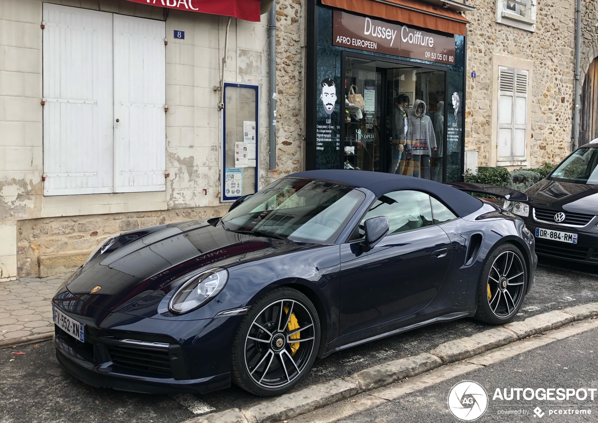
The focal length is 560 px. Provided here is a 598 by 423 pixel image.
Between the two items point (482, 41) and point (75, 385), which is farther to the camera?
point (482, 41)

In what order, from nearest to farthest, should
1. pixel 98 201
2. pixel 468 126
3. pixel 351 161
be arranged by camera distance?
pixel 98 201 < pixel 351 161 < pixel 468 126

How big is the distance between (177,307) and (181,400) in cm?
67

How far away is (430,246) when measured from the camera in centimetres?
445

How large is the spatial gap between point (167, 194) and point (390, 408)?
17.5 ft

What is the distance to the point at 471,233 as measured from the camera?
4.82 meters

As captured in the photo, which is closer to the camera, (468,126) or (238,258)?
(238,258)

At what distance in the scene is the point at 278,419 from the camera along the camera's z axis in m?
3.35

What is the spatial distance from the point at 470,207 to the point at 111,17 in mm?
5260

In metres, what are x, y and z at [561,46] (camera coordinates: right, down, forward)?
(7.41, -4.65, 15.67)

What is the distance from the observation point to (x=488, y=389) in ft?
12.5

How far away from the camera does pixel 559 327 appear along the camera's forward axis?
5242mm

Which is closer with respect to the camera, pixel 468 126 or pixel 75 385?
pixel 75 385

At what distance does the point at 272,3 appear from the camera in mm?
8719

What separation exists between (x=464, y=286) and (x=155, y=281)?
2.61 meters

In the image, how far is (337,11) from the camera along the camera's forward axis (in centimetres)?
972

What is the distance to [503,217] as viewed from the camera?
523 centimetres

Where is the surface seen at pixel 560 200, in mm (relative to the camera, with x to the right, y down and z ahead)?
(3529, -148, 7500)

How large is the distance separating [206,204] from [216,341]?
5.32 m

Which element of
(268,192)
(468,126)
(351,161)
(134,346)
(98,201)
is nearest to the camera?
(134,346)

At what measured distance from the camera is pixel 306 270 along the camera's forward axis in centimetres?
370

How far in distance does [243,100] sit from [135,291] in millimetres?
5748

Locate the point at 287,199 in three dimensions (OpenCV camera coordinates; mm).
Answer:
(-94, -102, 4648)
